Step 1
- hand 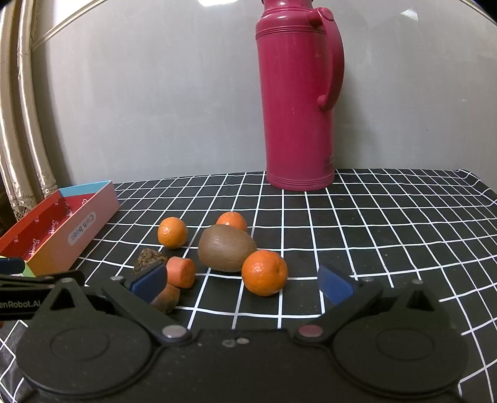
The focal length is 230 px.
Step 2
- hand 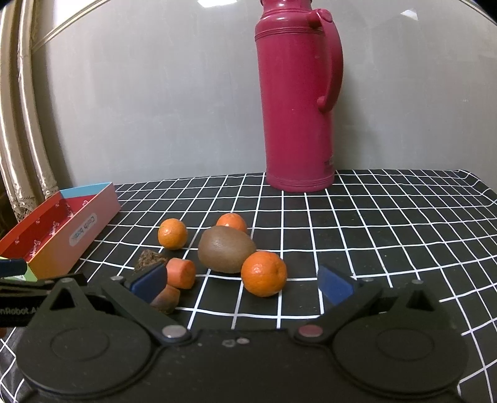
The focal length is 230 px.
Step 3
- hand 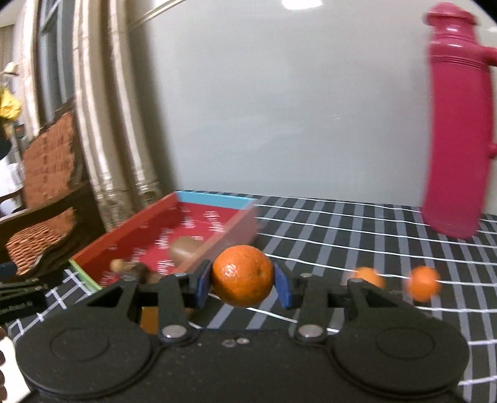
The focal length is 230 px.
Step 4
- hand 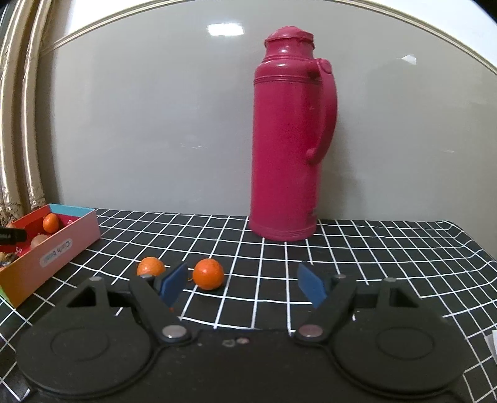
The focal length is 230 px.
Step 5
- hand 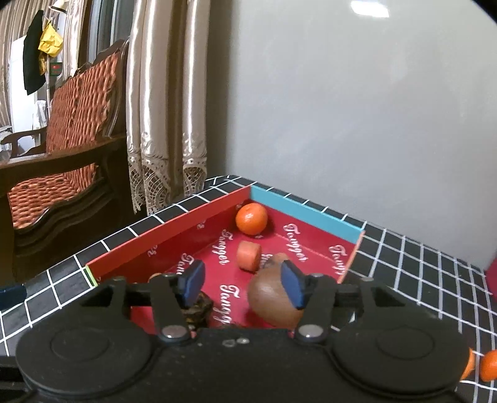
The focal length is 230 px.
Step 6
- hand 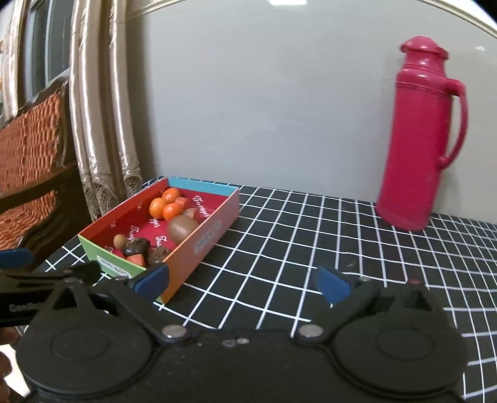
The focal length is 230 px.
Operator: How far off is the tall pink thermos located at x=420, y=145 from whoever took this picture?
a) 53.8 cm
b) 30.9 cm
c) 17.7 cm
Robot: b) 30.9 cm
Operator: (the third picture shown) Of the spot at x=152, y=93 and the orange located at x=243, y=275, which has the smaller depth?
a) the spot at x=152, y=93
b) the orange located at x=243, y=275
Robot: b) the orange located at x=243, y=275
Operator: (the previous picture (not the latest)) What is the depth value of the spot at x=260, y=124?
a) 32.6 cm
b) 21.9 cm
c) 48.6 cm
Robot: c) 48.6 cm
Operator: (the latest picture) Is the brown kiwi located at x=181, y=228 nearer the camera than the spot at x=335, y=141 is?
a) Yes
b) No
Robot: a) Yes
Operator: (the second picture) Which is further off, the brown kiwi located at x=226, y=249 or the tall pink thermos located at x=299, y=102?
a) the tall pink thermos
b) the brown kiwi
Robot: a) the tall pink thermos
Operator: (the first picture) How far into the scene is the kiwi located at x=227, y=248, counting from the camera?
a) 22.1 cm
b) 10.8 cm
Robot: a) 22.1 cm
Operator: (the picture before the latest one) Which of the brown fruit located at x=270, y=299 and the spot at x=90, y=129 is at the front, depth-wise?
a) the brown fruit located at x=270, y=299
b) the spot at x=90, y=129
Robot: a) the brown fruit located at x=270, y=299
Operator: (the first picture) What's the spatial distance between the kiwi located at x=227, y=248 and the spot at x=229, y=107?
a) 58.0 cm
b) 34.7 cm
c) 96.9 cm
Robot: b) 34.7 cm
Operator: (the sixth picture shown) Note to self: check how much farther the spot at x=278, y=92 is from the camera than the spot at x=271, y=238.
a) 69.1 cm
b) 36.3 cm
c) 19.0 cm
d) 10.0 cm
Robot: d) 10.0 cm
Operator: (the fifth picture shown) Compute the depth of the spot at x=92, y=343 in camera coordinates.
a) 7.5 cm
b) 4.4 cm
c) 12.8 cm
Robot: b) 4.4 cm
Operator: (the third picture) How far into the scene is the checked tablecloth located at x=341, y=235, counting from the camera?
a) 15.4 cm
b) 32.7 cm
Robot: b) 32.7 cm
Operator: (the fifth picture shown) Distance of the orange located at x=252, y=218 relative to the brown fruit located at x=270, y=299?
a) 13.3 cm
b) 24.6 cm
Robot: a) 13.3 cm
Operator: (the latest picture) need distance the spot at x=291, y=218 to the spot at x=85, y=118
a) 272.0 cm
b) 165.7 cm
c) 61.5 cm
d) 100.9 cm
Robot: c) 61.5 cm
